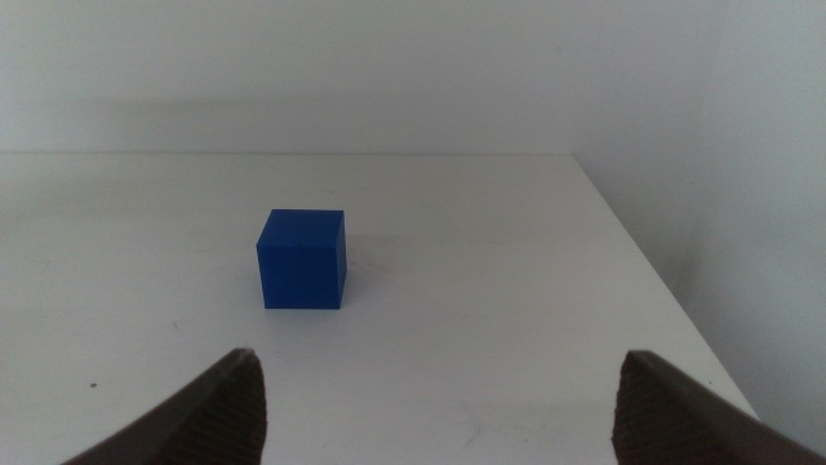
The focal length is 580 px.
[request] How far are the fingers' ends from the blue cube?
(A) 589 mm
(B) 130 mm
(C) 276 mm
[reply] (C) 276 mm
